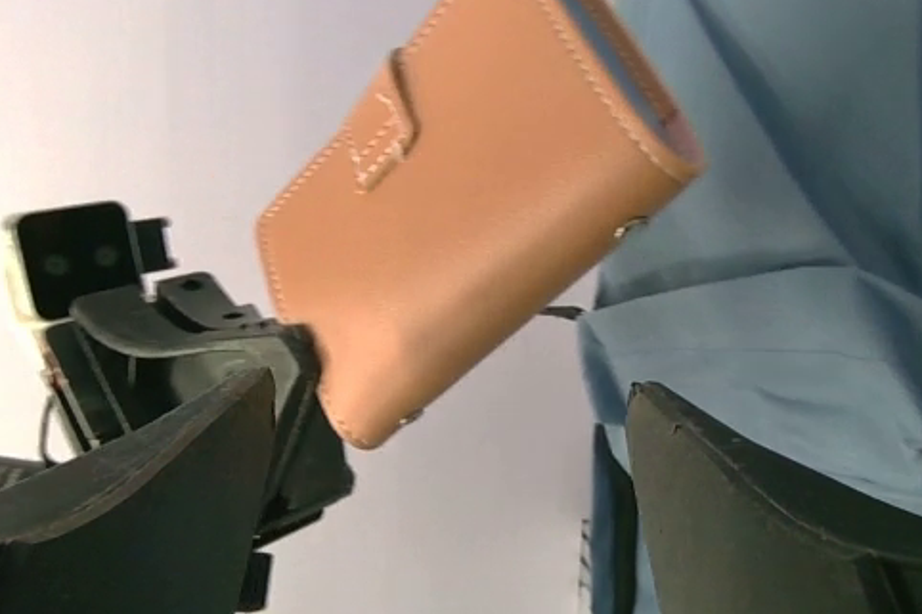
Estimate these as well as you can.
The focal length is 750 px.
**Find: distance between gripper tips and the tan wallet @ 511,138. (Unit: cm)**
5.0 cm

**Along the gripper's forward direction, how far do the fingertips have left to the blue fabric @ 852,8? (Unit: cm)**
10.5 cm

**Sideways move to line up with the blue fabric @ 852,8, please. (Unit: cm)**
right: 10.6 cm

